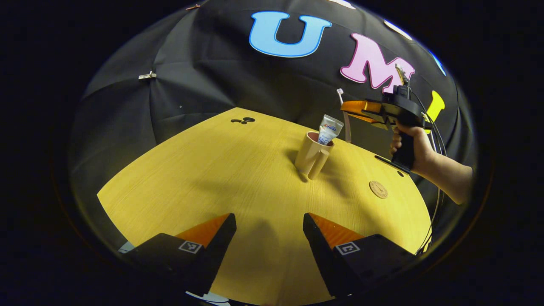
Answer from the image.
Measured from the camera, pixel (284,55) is 388 mm away.
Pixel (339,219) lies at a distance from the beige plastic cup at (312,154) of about 178 mm.
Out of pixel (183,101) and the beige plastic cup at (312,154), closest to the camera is the beige plastic cup at (312,154).
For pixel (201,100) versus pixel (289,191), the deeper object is pixel (201,100).
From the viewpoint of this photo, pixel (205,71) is 483 mm away.
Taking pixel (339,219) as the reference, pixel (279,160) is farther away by 129 mm.
